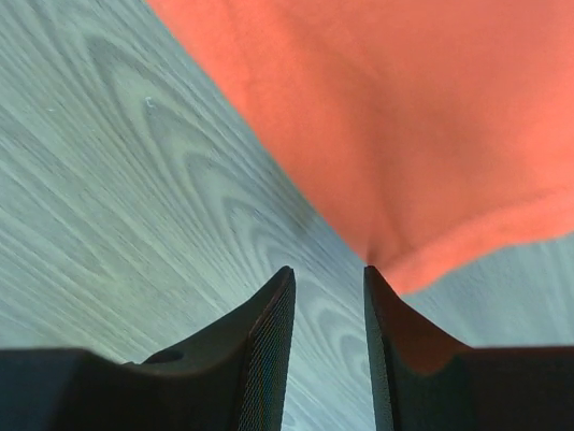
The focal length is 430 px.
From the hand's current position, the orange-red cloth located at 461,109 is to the right.
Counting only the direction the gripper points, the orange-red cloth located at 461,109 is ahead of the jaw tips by 20 mm.
